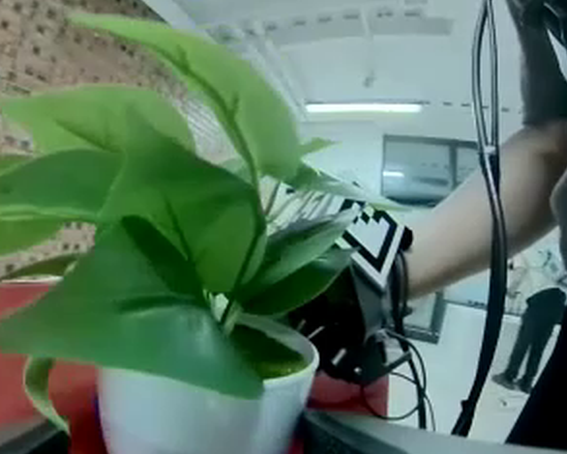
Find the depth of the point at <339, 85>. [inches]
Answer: 160.3
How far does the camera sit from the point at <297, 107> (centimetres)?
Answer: 423.0
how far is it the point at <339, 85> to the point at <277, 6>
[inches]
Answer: 69.3
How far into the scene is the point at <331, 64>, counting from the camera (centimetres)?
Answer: 360.3
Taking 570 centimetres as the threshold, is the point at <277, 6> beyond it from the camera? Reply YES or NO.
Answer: NO.
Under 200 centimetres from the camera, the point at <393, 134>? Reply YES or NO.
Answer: NO.
